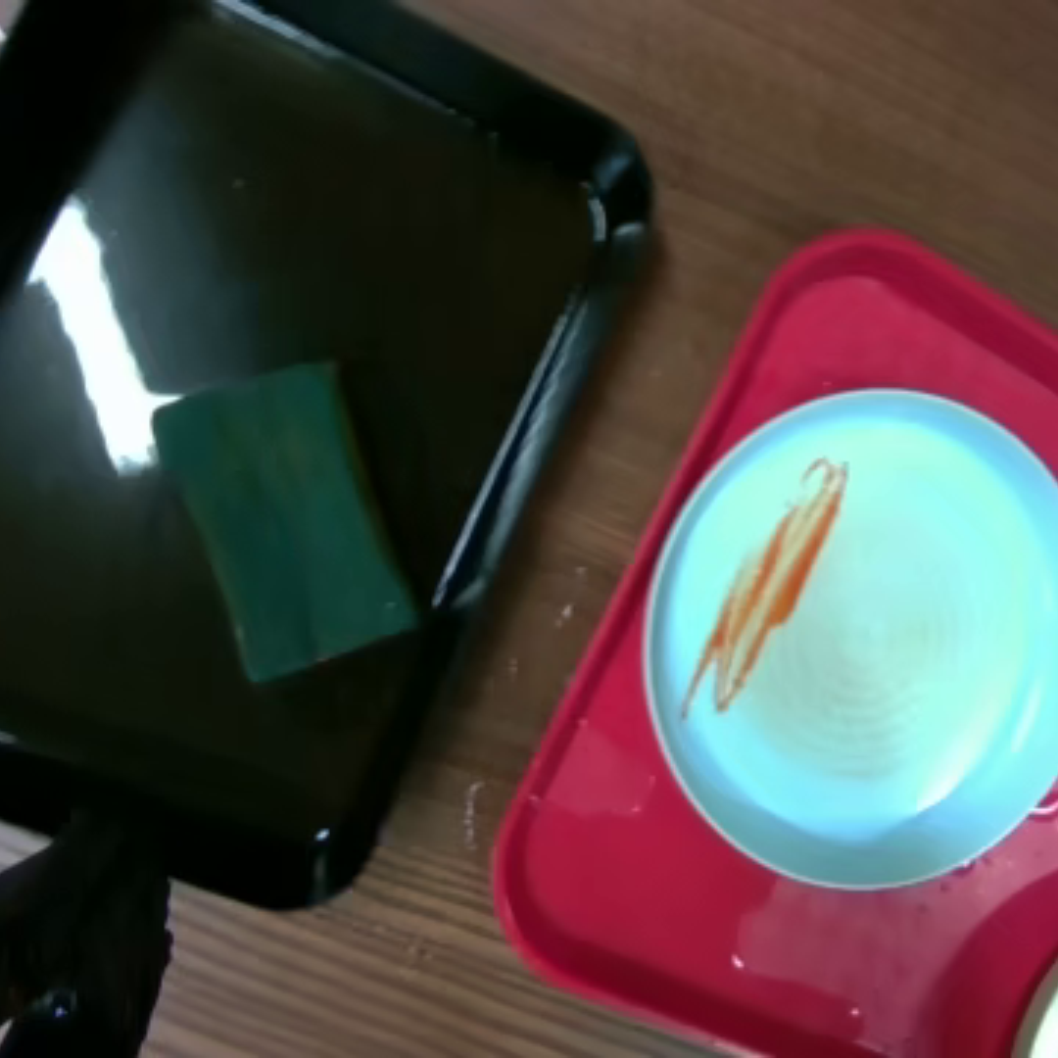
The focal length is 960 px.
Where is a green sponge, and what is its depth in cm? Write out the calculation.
Position in the image: (260, 456)
Endpoints: (237, 386), (328, 656)
Apparent span = √((328 − 237)² + (656 − 386)²) = 285 px
Physical span ≈ 8.7 cm
Depth = focal length × physical span ÷ apparent span = 960 × 8.7 ÷ 285 = 29.3 cm
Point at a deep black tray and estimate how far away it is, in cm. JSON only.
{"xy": [260, 189], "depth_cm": 31.7}
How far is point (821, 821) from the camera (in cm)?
37.0
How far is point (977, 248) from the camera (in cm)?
38.4
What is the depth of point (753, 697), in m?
0.36
